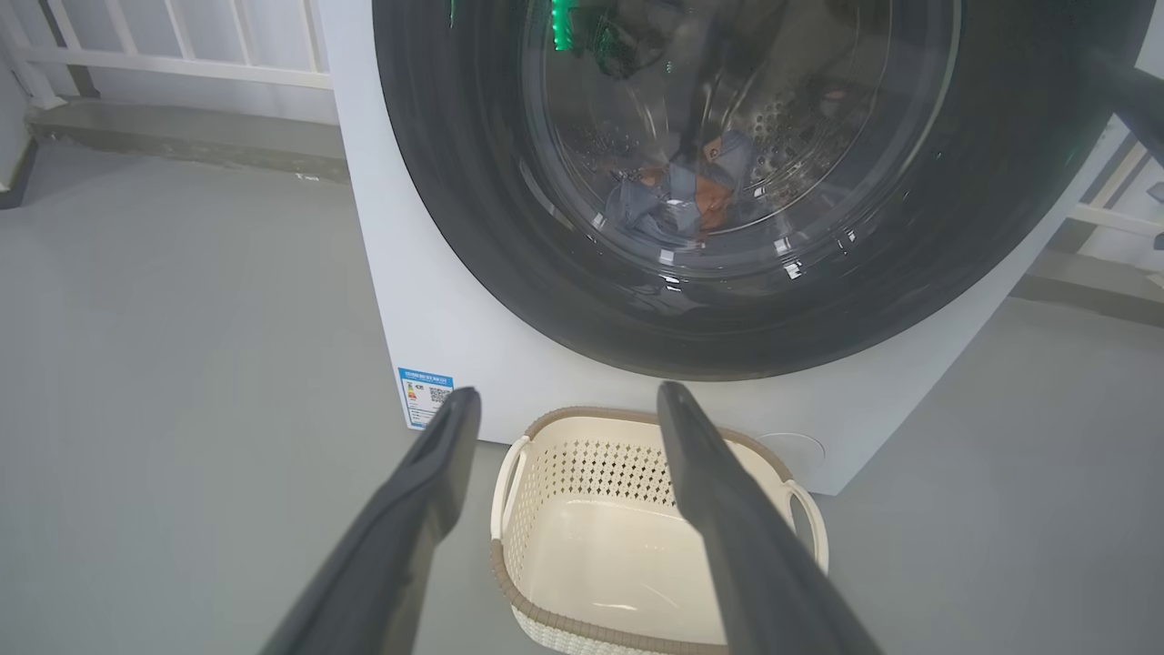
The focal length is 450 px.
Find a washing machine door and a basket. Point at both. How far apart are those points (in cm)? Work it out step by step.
Washing machine door: pixel (456, 181), depth: about 34.6 cm
Basket: pixel (591, 456), depth: about 52.7 cm
Difference across the image: about 29.0 cm
Depth difference = 52.7 - 34.6 = 18.1 cm
Distance = sqrt(difference across the image^2 + depth difference^2) = sqrt(29.0^2 + 18.1^2) = 34.2 cm
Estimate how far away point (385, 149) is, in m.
0.375
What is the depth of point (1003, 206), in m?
0.295
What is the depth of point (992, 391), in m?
0.801
